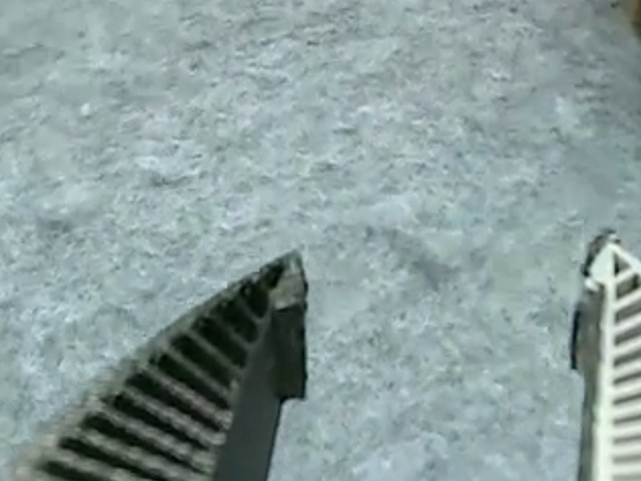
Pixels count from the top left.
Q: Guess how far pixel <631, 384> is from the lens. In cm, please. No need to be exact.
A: 10 cm
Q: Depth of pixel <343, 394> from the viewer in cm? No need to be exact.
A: 18 cm
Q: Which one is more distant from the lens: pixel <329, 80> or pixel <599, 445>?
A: pixel <329, 80>
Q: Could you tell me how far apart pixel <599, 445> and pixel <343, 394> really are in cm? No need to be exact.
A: 9 cm
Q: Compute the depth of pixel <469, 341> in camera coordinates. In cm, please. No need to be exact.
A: 18 cm
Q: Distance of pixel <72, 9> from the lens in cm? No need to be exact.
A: 23 cm
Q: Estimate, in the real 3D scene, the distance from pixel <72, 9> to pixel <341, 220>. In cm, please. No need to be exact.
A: 9 cm
